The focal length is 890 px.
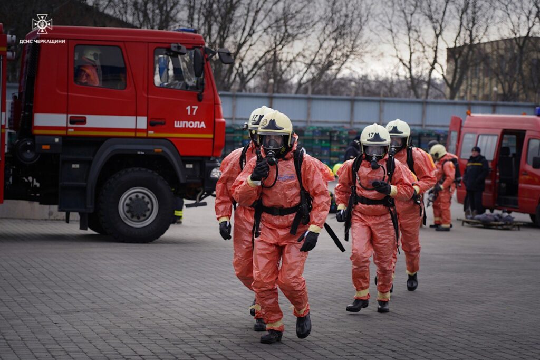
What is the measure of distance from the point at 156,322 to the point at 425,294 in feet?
11.1

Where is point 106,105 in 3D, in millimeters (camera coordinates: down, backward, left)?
(-1122, -13500, 2471)

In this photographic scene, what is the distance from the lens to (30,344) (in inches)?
257

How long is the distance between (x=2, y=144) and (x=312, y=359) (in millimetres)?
8364

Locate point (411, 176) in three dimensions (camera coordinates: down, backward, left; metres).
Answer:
(-0.04, -9.12, -1.44)

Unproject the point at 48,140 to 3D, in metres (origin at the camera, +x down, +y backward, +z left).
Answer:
(-0.59, -13.37, 3.32)

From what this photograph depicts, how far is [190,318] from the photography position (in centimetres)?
782

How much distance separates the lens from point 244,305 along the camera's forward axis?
8.55m

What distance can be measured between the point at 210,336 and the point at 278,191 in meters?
1.27

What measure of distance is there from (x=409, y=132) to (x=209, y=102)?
455cm

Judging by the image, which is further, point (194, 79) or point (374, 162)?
point (194, 79)

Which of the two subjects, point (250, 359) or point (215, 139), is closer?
point (250, 359)

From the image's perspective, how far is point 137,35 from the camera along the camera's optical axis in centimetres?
1366

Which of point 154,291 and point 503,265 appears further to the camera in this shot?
point 503,265

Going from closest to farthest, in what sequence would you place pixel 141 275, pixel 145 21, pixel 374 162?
pixel 374 162 → pixel 141 275 → pixel 145 21

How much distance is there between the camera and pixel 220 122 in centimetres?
1399

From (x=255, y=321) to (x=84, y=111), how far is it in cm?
678

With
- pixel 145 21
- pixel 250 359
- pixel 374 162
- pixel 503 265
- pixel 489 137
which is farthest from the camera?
pixel 145 21

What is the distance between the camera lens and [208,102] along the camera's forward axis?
546 inches

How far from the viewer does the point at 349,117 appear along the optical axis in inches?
1476

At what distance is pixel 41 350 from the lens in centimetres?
636

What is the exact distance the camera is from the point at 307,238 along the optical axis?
678cm

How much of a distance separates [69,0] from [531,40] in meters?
26.0
